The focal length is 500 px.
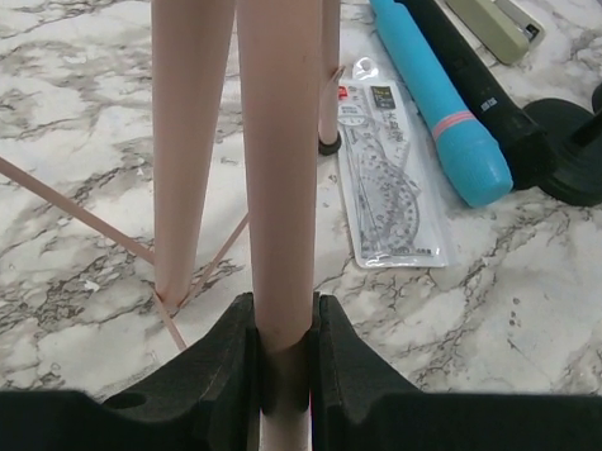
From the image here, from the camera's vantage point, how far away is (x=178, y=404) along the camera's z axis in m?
0.07

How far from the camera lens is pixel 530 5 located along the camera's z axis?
1.846ft

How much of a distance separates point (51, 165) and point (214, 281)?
0.435 feet

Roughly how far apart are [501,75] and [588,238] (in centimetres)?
18.2

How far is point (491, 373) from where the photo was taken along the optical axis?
1.100 feet

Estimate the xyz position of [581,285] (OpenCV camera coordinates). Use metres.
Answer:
(0.225, 0.048, 0.391)

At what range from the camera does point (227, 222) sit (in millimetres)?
340

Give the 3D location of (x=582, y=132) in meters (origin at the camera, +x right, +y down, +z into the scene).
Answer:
(0.247, -0.082, 0.432)

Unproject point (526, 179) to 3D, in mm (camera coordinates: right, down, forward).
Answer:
(183, -37, 398)

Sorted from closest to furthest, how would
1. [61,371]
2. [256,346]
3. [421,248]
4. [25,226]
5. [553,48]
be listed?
[256,346] < [61,371] < [25,226] < [421,248] < [553,48]

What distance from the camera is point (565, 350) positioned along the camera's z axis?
359 mm

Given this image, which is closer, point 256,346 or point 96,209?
point 256,346

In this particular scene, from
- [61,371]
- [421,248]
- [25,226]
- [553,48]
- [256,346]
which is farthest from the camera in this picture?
[553,48]

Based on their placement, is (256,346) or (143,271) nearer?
(256,346)

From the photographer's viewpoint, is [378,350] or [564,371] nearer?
[378,350]

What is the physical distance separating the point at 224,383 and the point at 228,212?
0.27 metres

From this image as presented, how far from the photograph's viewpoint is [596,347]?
367 millimetres

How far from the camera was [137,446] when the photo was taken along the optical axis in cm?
4.4

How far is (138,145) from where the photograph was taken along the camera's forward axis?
352mm

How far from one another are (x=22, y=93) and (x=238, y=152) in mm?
154

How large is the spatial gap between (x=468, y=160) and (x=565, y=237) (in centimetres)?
11.8

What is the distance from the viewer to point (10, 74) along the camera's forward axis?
13.92 inches
